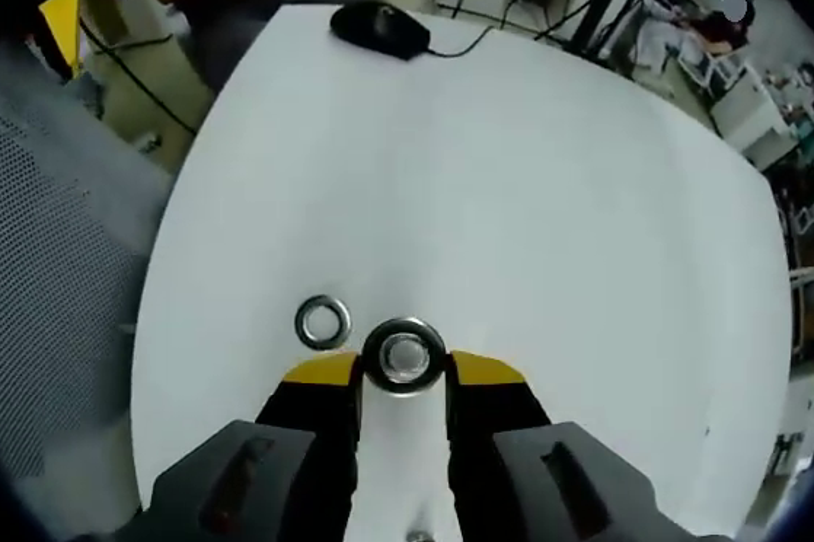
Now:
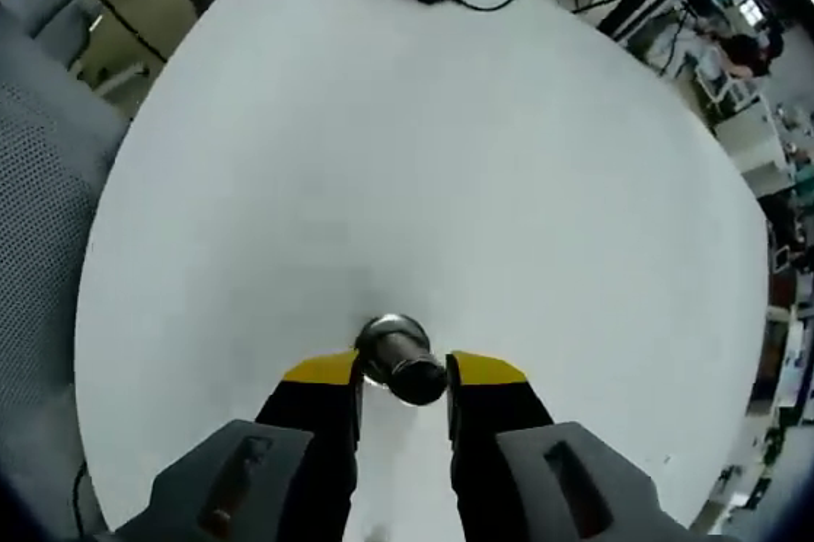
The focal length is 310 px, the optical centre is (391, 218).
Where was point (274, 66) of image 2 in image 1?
[287, 132]
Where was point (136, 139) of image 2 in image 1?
[176, 199]
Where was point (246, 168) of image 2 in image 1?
[275, 216]
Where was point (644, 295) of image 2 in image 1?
[642, 280]
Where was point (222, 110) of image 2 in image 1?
[249, 171]
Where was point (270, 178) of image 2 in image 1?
[295, 223]
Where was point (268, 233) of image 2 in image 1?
[299, 266]
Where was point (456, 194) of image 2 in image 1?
[448, 218]
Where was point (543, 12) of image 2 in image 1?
[508, 46]
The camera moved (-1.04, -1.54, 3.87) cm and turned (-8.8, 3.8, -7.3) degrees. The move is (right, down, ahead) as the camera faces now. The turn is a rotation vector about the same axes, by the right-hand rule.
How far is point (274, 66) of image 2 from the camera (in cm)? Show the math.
Match in image 1: (287, 132)
Lens distortion: too large to triangulate
Depth ≈ 17.8 cm
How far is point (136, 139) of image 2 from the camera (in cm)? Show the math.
Match in image 1: (176, 199)
Lens distortion: too large to triangulate
Depth ≈ 15.1 cm
